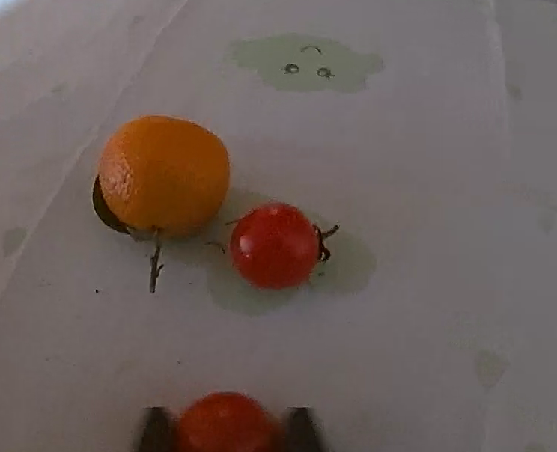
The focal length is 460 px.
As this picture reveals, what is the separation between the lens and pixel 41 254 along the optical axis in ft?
0.50

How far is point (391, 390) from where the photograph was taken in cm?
12.5

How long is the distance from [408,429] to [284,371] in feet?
0.13

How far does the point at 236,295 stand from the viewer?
5.59 inches

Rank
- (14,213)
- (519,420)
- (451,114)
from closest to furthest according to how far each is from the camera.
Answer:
(519,420)
(14,213)
(451,114)

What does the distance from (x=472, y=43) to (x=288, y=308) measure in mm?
169

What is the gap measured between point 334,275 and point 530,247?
0.07 metres

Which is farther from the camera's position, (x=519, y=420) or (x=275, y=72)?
(x=275, y=72)

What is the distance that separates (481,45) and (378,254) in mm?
140

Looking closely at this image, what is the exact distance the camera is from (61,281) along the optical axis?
0.478 feet

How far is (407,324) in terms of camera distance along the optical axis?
136mm

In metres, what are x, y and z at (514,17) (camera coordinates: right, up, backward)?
(0.139, 0.126, -0.224)

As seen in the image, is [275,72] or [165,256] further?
[275,72]

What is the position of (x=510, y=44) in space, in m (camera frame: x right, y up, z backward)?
(0.124, 0.100, -0.210)

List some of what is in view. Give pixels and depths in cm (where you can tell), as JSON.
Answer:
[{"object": "red tomato", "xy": [227, 441], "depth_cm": 9.8}, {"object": "leaf", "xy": [103, 209]}]

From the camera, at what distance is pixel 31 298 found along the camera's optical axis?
0.14 m

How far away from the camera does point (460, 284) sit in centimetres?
14.2

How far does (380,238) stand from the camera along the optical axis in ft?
0.50
